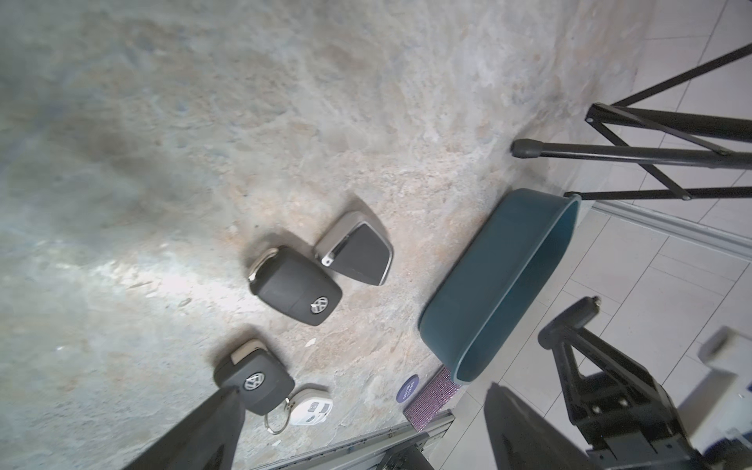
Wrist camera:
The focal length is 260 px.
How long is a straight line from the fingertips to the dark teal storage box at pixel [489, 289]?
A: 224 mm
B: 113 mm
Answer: A
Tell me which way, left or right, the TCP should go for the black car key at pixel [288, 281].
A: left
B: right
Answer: A
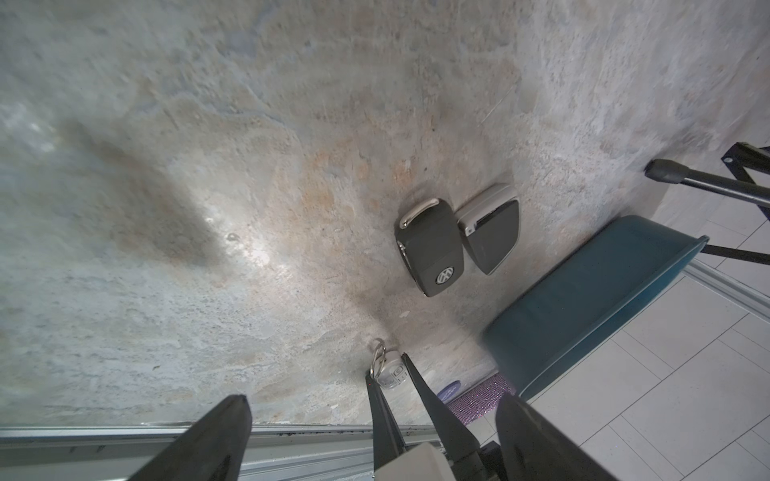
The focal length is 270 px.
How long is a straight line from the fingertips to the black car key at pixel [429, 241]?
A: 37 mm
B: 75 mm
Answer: B
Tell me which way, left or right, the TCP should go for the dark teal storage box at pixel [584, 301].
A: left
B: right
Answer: B
